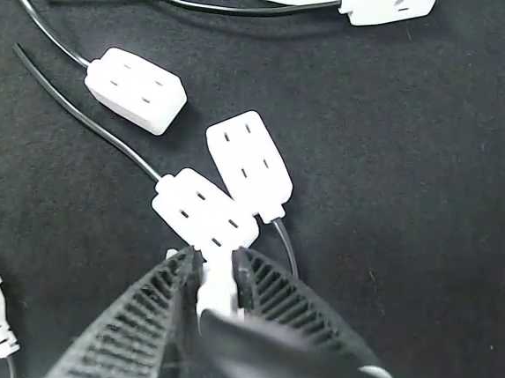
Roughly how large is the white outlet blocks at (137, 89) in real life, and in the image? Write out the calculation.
Physical span ≈ 5.5 cm
Opposite edges: (91, 63), (178, 113)
Span in the image = sqrt((178 - 91)^2 + (113 - 63)^2) = 100 px
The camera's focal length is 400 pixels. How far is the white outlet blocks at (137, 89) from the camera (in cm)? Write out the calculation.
Distance from the camera = focal length * physical span / span in the image = 400 * 5.5 / 100 = 22.0 cm
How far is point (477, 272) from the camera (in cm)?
19.6
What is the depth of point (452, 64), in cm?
22.7
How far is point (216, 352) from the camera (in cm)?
9.2
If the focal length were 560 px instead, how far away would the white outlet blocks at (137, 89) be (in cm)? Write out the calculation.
Distance from the camera = focal length * physical span / span in the image = 560 * 5.5 / 100 = 30.8 cm
